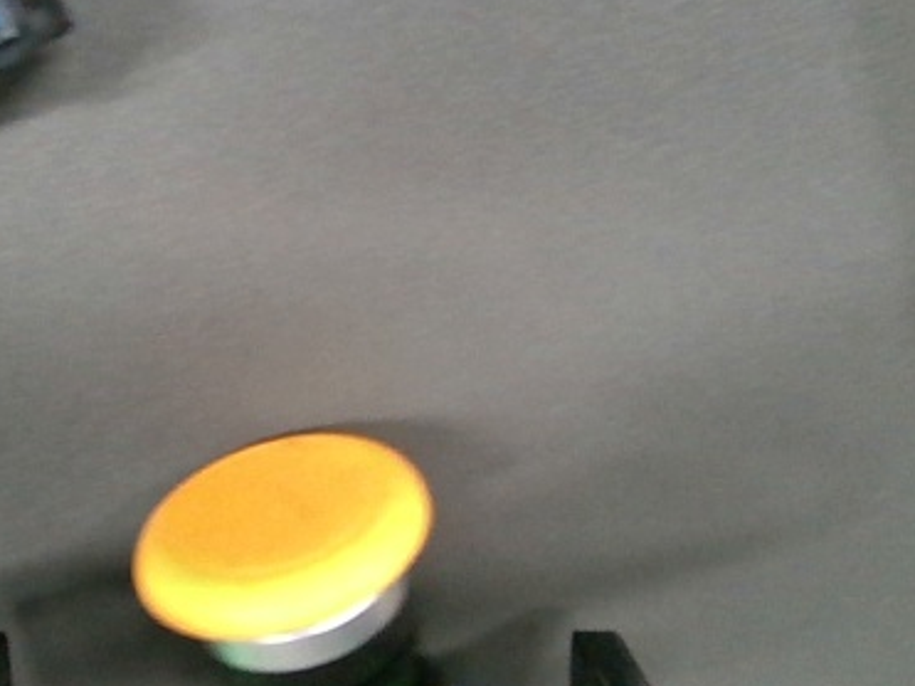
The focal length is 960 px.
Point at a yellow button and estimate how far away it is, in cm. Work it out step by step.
Position in the image: (282, 536)
Opposite edges: (136, 586), (426, 489)
Size in the image = √((426 − 136)² + (586 − 489)²) = 306 px
Actual size ≈ 4.0 cm
Distance = focal length × actual size ÷ size in the image = 960 × 4.0 ÷ 306 = 12.5 cm
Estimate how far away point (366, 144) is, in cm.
13.2
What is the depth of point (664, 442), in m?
0.150
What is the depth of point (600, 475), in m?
0.151
